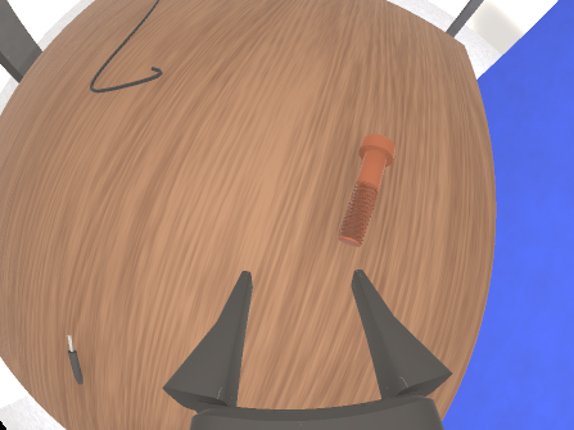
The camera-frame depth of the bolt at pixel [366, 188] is 16.2 cm.
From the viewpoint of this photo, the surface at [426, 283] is 17.7 cm away.
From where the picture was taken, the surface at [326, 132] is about 19.4 cm away.
